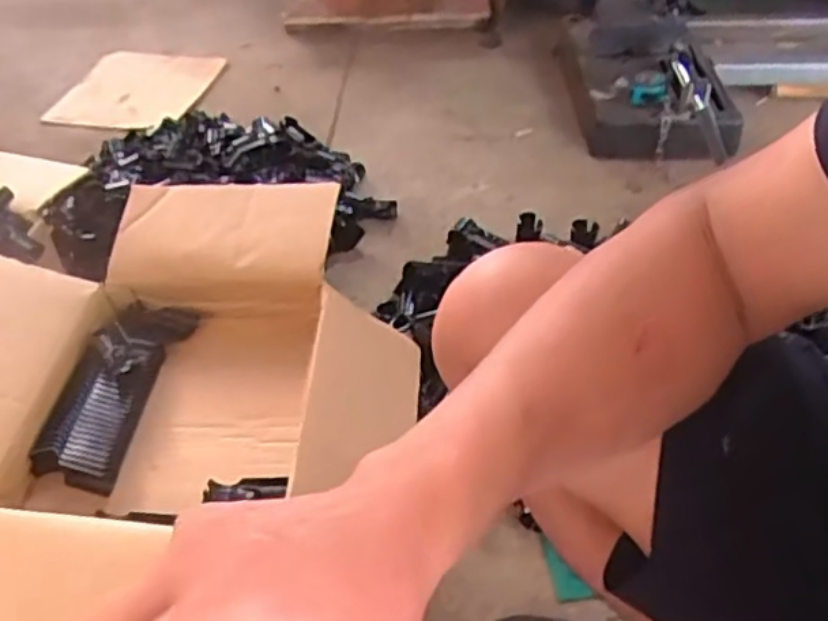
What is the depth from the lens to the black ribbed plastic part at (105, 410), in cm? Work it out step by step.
Opposite edges: (163, 307), (68, 485)
Actual span across the line of sight: about 21.5 cm
Apparent span = sqrt((163 - 68)^2 + (485 - 307)^2) = 202 px
Focal length: about 800 px
Depth = focal length * actual span / apparent span = 800 * 21.5 / 202 = 85.1 cm
